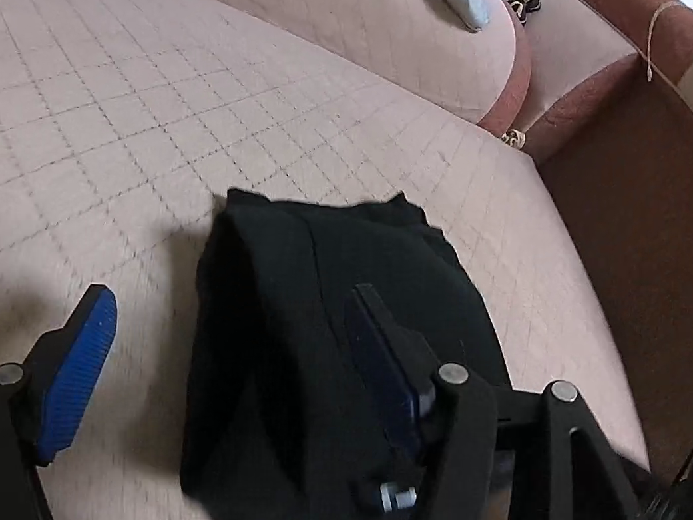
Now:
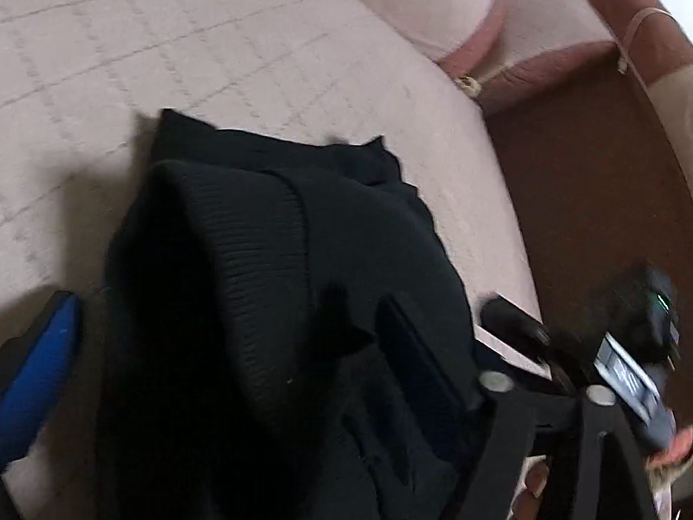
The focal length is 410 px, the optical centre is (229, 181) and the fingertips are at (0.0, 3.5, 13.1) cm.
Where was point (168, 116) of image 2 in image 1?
[232, 193]
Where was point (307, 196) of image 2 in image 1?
[315, 226]
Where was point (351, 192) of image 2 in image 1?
[356, 226]
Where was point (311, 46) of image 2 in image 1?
[345, 133]
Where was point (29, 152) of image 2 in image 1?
[146, 218]
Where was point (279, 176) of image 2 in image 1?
[298, 214]
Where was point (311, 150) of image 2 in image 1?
[343, 209]
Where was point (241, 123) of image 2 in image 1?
[290, 196]
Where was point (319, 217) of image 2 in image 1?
[330, 238]
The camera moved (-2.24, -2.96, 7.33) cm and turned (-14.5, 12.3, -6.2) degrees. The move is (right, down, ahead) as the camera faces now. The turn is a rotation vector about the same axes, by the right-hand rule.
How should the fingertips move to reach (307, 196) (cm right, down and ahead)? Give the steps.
Match in image 1: (315, 226)
Lens distortion: small
Corrected for the turn = (315, 226) rotated by (14.5, -12.3, 6.2) degrees = (226, 126)
Shift in x = 226 − 307 = -81 px
Pixels from centre = 226 − 229 = -3 px
Depth = (focal length × move right − pixels from centre × move ahead) ÷ shift = (410 × (-2.24) − (-3) × 7.33) ÷ (-81) = (-918.4 − (-21.99)) ÷ (-81) = -896.41 ÷ (-81) = 11.1 cm
Right of the camera = (x − centre x) × depth ÷ focal length = (307 − 229) × 11.1 ÷ 410 = 2.1 cm
Down from the camera = (y − centre y) × depth ÷ focal length = (196 − 181) × 11.1 ÷ 410 = 0.4 cm
Offset = (right, down, depth) − fingertips = (2.1, 0.4, 11.1) − (0.0, 3.5, 13.1) = (2.1, -3.1, -2.0) cm
If I closed now, would that point be between the fingertips? no
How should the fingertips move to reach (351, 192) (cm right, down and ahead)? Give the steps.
Match in image 1: (356, 226)
Lens distortion: small
Corrected for the turn = (356, 226) rotated by (14.5, -12.3, 6.2) degrees = (264, 130)
Shift in x = 264 − 351 = -87 px
Pixels from centre = 264 − 229 = 35 px
Depth = (focal length × move right − pixels from centre × move ahead) ÷ shift = (410 × (-2.24) − 35 × 7.33) ÷ (-87) = (-918.4 − 256.55) ÷ (-87) = -1174.95 ÷ (-87) = 13.5 cm
Right of the camera ≈ 4.2 cm
Down from the camera ≈ 0.4 cm
Offset = (right, down, depth) − fingertips = (4.2, 0.4, 13.5) − (0.0, 3.5, 13.1) = (4.2, -3.1, 0.4) cm
If I closed now, would that point be between the fingertips? no
